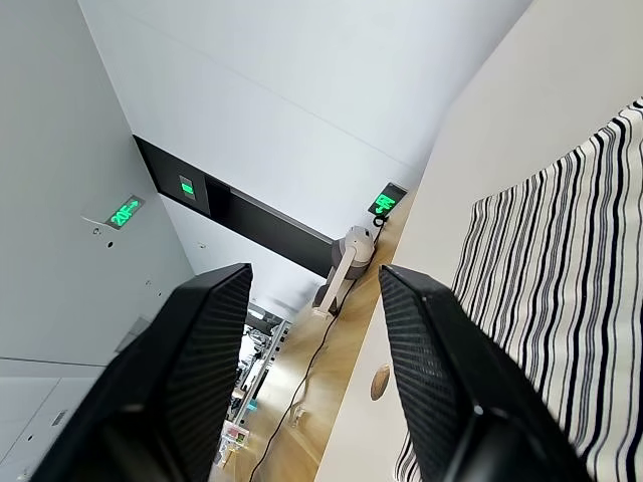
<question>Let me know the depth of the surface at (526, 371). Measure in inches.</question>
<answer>8.0 inches.</answer>
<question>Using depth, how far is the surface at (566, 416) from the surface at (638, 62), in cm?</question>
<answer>30.0 centimeters.</answer>
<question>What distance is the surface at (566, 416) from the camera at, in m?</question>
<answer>0.166 meters.</answer>
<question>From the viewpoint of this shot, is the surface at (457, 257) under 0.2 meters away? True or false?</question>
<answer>False.</answer>
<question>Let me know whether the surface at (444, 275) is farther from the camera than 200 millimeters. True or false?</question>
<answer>True.</answer>
